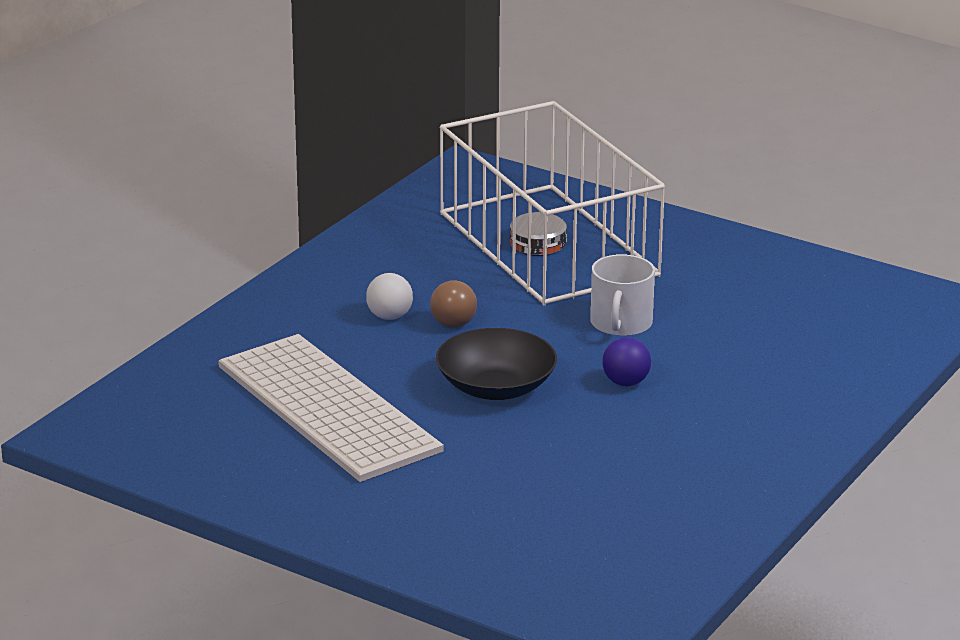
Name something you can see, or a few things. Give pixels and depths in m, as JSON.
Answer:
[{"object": "ball", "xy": [626, 361], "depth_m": 3.434}]

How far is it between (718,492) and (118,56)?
11.240 ft

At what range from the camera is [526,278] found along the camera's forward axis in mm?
3747

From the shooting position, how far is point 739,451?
333.0 cm

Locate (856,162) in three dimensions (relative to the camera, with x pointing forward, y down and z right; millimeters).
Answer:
(5817, -360, 861)

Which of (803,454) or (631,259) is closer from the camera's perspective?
(803,454)

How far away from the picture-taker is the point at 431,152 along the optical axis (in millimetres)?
4872

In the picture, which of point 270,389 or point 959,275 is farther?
point 959,275

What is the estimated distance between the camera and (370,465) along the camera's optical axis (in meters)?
3.27

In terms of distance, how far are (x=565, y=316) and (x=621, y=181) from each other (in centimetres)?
210.9

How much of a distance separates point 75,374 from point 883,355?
1951mm

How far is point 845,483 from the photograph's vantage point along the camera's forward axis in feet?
10.80

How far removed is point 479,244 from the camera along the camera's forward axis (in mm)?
3826

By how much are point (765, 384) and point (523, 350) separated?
33.5 cm

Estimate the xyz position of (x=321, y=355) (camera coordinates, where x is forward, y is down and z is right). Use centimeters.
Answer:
(351.1, 4.9, -21.9)

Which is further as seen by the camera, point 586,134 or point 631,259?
point 586,134

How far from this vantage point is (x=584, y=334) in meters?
3.60

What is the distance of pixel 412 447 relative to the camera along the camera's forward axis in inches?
130.01
